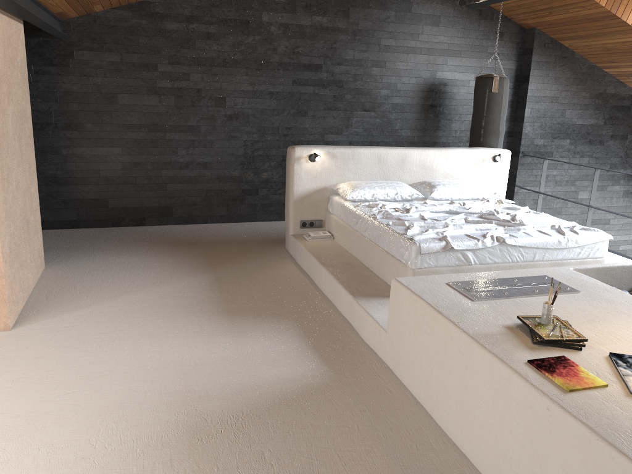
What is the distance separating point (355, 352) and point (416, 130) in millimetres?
4599

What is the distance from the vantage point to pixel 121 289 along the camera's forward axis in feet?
15.0

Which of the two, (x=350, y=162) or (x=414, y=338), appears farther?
(x=350, y=162)

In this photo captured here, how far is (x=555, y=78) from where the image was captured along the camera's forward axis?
25.4ft

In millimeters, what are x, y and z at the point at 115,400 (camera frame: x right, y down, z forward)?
(-1084, 893, 2961)

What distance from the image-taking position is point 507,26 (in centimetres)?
754

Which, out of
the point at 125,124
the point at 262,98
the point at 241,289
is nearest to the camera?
the point at 241,289

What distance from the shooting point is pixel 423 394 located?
3.02 meters

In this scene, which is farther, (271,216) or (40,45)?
(271,216)

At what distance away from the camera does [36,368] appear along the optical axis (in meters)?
3.27

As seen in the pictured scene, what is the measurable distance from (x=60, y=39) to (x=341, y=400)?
5.06 meters

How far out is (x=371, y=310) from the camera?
3793 millimetres

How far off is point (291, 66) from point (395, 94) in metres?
1.47

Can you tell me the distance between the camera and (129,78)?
20.3ft

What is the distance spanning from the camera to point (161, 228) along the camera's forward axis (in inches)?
260

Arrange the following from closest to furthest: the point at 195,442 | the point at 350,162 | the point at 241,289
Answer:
1. the point at 195,442
2. the point at 241,289
3. the point at 350,162

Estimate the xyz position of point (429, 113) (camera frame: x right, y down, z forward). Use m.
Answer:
(1.55, -1.68, 7.50)

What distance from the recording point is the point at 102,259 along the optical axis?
534 centimetres

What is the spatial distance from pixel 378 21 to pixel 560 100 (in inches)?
117

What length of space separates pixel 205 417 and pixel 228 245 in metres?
3.29

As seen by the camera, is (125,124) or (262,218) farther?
(262,218)

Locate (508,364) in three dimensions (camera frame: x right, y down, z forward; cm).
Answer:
(81, 54, 230)

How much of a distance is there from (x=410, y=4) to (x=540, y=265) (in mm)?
4233
